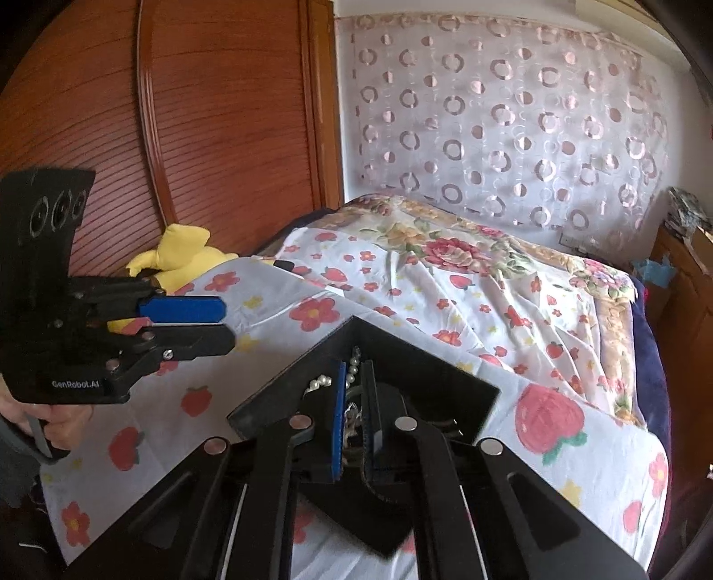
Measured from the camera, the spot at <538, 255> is ninety-one centimetres away.
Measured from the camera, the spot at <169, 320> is fifteen centimetres away.
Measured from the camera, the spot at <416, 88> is one hundred forty-one centimetres away.
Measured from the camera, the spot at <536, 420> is eighteen centimetres away.
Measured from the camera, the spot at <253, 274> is thirty-nine centimetres away.
